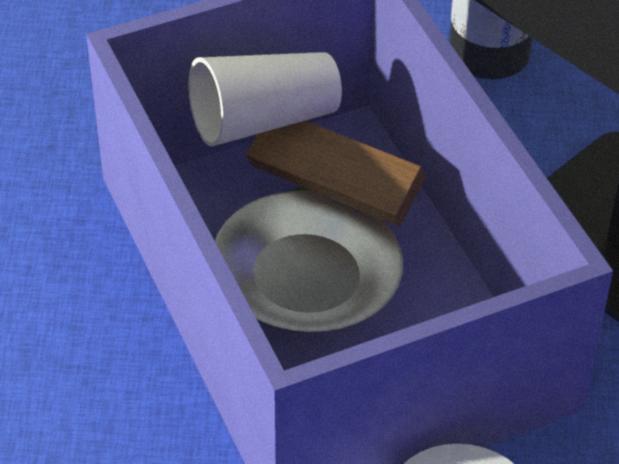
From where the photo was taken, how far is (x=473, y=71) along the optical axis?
5.363 feet

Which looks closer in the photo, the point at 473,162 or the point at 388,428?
the point at 388,428

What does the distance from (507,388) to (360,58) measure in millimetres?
371

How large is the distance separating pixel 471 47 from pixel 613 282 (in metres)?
0.275

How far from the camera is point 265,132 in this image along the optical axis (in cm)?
147.4

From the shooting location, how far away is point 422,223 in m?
1.517

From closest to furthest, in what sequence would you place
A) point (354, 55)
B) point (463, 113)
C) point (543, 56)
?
point (463, 113)
point (354, 55)
point (543, 56)

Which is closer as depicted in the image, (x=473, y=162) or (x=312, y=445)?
(x=312, y=445)

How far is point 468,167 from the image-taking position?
1430mm

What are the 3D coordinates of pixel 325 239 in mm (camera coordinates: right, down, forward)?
(13, 6, 1456)

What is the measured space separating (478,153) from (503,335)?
18.9cm

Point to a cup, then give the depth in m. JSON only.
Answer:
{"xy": [260, 93], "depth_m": 1.415}

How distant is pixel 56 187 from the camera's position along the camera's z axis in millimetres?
1545

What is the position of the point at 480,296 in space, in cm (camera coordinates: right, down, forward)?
(14.0, 5.3, 146.5)

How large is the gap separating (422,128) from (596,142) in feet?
0.565

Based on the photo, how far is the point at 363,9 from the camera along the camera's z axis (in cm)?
151.8

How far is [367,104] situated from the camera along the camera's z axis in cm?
160.8

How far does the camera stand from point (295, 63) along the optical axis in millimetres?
1439
